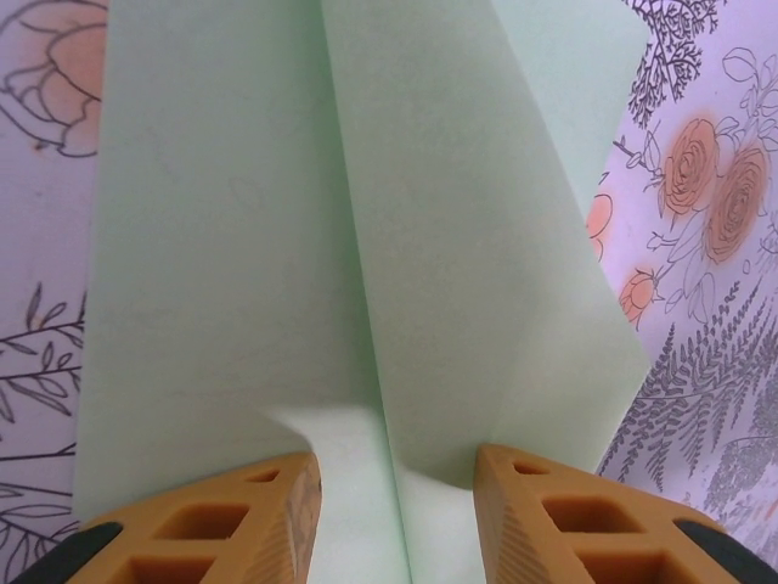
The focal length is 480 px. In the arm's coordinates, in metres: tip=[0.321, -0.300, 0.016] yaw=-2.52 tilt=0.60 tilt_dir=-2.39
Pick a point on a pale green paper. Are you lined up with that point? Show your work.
Pale green paper: pixel (231, 349)
Going straight down, the gripper lands at: (371, 448)
Offset right in the picture ≈ -0.025 m
Offset up in the picture ≈ 0.030 m
Picture right, in the arm's axes = (cos(yaw), sin(yaw)) = (cos(-2.52), sin(-2.52)) = (-0.813, -0.582)
Picture up, in the arm's axes = (-sin(yaw), cos(yaw)) = (0.582, -0.813)
Move = offset right × picture right + offset up × picture up = -0.025 × (-0.813, -0.582) + 0.030 × (0.582, -0.813) = (0.038, -0.010) m
New position = tip + move = (0.321, -0.300) + (0.038, -0.010) = (0.359, -0.310) m
Length of the move = √(0.038² + (-0.010)²) = 0.039 m
Lined up (within 0.02 m)? 0.039 ≥ 0.02, so no
